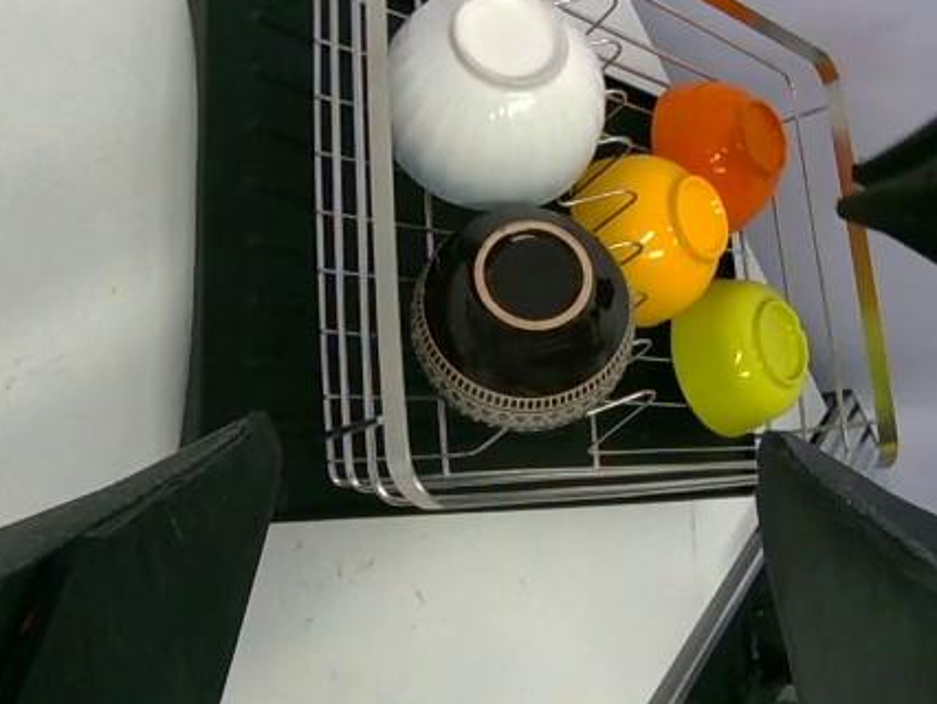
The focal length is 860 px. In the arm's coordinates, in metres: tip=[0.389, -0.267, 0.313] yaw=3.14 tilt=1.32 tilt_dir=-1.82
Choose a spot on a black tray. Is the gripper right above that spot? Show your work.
Black tray: pixel (256, 359)
Going straight down, the gripper lands at: (50, 554)
Error right in the image ~ 0.060 m
Error up in the image ~ 0.090 m
Image right, in the arm's axes = (cos(yaw), sin(yaw)) = (cos(3.14), sin(3.14)) = (-1.000, 0.002)
Image up, in the arm's axes = (-sin(yaw), cos(yaw)) = (-0.002, -1.000)
Move = error right * image right + error up * image up = 0.060 * (-1.000, 0.002) + 0.090 * (-0.002, -1.000) = (-0.060, -0.090) m
New position = tip + move = (0.389, -0.267) + (-0.060, -0.090) = (0.329, -0.357) m
Length of the move = sqrt((-0.060)**2 + (-0.090)**2) = 0.108 m
Lined up (within 0.02 m)? 0.108 >= 0.02, so no
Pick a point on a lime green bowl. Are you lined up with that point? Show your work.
Lime green bowl: pixel (740, 353)
Going straight down, the gripper lands at: (50, 554)
Error right in the image ~ 0.350 m
Error up in the image ~ 0.148 m
Image right, in the arm's axes = (cos(yaw), sin(yaw)) = (cos(3.14), sin(3.14)) = (-1.000, 0.002)
Image up, in the arm's axes = (-sin(yaw), cos(yaw)) = (-0.002, -1.000)
Move = error right * image right + error up * image up = 0.350 * (-1.000, 0.002) + 0.148 * (-0.002, -1.000) = (-0.350, -0.147) m
New position = tip + move = (0.389, -0.267) + (-0.350, -0.147) = (0.039, -0.414) m
Length of the move = sqrt((-0.350)**2 + (-0.147)**2) = 0.380 m
Lined up (within 0.02 m)? 0.380 >= 0.02, so no
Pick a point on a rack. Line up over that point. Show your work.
Rack: pixel (399, 445)
Going straight down, the gripper lands at: (50, 554)
Error right in the image ~ 0.075 m
Error up in the image ~ 0.036 m
Image right, in the arm's axes = (cos(yaw), sin(yaw)) = (cos(3.14), sin(3.14)) = (-1.000, 0.002)
Image up, in the arm's axes = (-sin(yaw), cos(yaw)) = (-0.002, -1.000)
Move = error right * image right + error up * image up = 0.075 * (-1.000, 0.002) + 0.036 * (-0.002, -1.000) = (-0.075, -0.036) m
New position = tip + move = (0.389, -0.267) + (-0.075, -0.036) = (0.314, -0.303) m
Length of the move = sqrt((-0.075)**2 + (-0.036)**2) = 0.083 m
Lined up before the move (within 0.02 m)? 0.083 >= 0.02, so no
